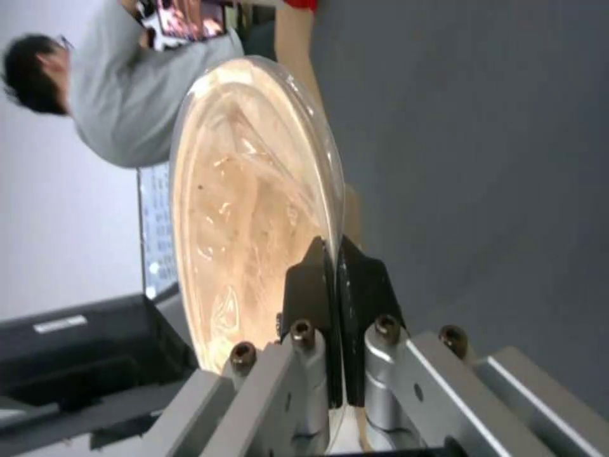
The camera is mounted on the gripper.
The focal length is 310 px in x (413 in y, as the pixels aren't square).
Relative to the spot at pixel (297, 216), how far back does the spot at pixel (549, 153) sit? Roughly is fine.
Roughly 3 centimetres
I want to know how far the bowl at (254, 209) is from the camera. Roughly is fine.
Roughly 19 centimetres
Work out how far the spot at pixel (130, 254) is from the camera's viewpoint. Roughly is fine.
Roughly 261 centimetres
